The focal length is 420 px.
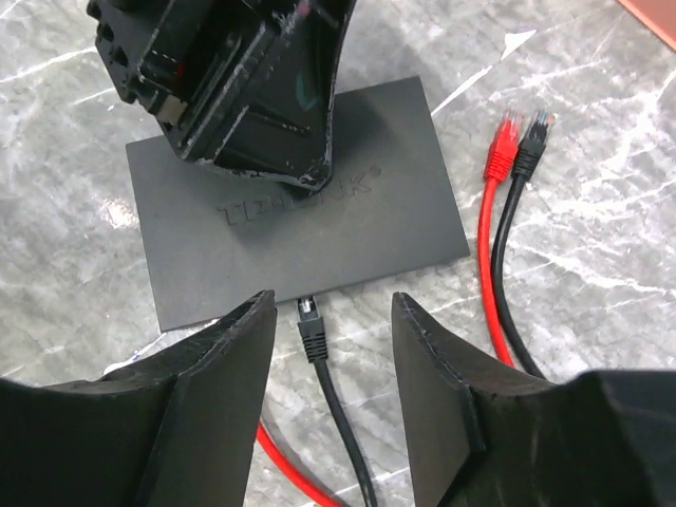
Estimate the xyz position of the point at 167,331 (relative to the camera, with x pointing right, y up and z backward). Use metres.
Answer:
(-0.088, -0.039, -0.204)

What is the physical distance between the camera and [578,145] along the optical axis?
24.1 cm

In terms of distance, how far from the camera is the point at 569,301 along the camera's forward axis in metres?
0.230

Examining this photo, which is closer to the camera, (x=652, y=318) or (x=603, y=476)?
(x=603, y=476)

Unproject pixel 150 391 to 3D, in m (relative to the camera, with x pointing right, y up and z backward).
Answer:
(-0.029, -0.021, -0.061)

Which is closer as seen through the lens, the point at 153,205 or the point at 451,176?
the point at 153,205

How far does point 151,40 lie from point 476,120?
0.182m

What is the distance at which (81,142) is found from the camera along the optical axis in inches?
9.44

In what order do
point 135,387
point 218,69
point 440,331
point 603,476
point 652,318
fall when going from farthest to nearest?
point 652,318 → point 218,69 → point 440,331 → point 135,387 → point 603,476

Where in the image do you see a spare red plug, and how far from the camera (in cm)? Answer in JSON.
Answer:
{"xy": [505, 143], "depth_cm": 23.0}

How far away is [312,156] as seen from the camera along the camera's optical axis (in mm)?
183

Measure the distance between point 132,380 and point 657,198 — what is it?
278mm

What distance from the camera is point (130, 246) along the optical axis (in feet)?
0.762

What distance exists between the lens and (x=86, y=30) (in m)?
0.248

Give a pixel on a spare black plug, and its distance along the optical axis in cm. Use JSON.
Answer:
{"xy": [532, 138], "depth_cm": 23.2}

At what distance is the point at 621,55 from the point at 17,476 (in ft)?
1.047

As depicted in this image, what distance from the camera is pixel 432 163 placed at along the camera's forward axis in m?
0.214

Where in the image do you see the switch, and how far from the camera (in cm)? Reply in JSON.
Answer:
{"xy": [408, 201], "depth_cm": 21.1}

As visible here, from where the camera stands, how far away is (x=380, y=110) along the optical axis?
21.7 cm

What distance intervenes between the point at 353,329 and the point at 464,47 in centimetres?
17.9
